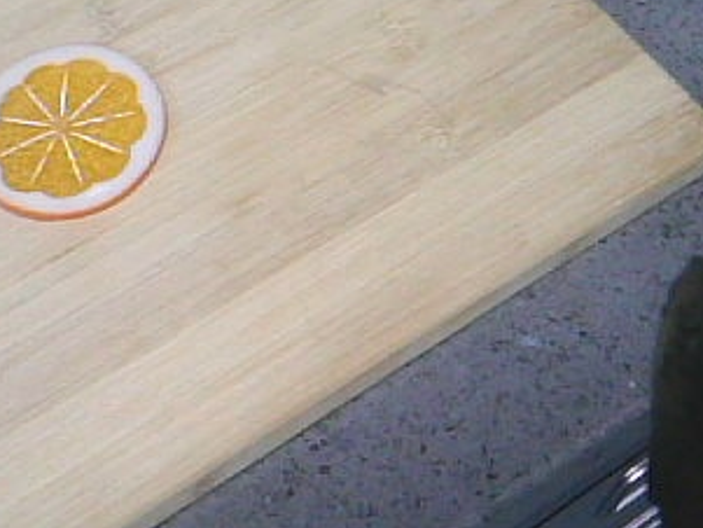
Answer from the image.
> Is point column 669, row 64 located more distant from the camera compared to point column 344, row 386?
yes
> Tell me how far into the scene point column 540, row 52 sits, measured from the camera. Give it in cm. Number only.
34.6
> Tell me how far it is between point column 540, row 52 and point column 339, row 241. Give it in cm. Number only.
8.9
> What is the distance between the camera and point column 288, row 272 (cm)? Number only.
31.4
> Give me the depth of point column 339, row 241. Give it in cm. Number only.
31.8
> Give me the range from the camera to point column 554, row 99. Give it in cm. Number only.
33.9
